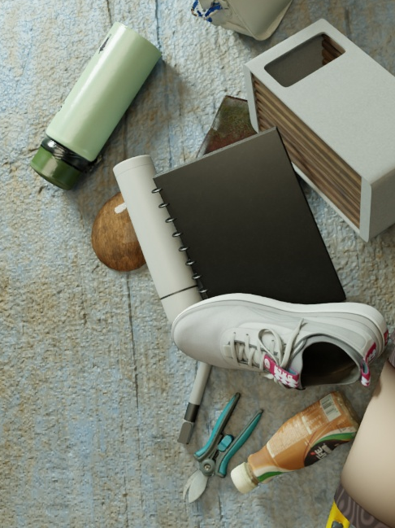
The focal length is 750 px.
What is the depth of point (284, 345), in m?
0.82
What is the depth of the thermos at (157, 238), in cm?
96.1
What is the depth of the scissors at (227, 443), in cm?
93.4
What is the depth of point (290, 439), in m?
0.86
